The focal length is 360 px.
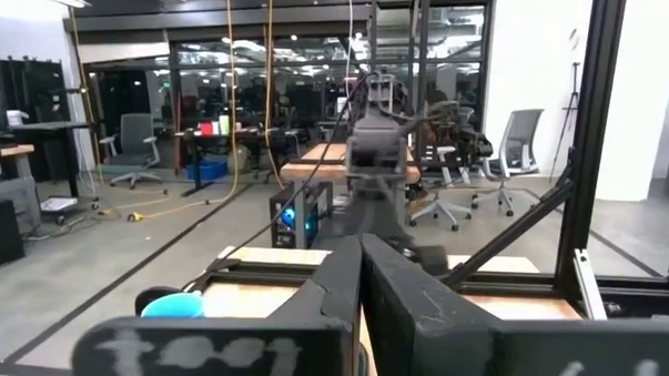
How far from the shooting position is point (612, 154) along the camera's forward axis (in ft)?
11.63

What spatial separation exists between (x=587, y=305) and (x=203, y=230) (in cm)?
317.0

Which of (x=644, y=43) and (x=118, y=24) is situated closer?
(x=644, y=43)

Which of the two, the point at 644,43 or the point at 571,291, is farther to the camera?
the point at 644,43

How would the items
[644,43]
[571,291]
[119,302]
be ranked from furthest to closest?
1. [644,43]
2. [119,302]
3. [571,291]

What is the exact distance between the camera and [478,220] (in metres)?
3.24

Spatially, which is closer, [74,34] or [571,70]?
[571,70]

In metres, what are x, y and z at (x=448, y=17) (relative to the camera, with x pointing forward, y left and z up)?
(3.946, -1.255, 1.878)

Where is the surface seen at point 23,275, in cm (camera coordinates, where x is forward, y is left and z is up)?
(251.8, 223.1, -63.0)

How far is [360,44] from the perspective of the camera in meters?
4.10

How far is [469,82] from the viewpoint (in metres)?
4.01

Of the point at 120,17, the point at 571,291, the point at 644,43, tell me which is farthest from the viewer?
the point at 120,17

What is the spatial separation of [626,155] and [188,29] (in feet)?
16.61

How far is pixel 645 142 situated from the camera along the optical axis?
3479mm

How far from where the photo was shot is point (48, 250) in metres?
2.94

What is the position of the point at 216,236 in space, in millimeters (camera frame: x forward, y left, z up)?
(3175, 1047, -435)

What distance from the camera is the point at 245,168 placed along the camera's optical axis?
478.4 cm

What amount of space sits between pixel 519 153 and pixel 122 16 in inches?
189.43

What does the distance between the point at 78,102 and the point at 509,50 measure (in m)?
5.10

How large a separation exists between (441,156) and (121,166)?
420.7 cm

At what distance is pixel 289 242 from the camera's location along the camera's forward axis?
8.487 feet

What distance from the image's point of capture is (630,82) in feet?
11.19

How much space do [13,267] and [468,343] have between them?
141.21 inches
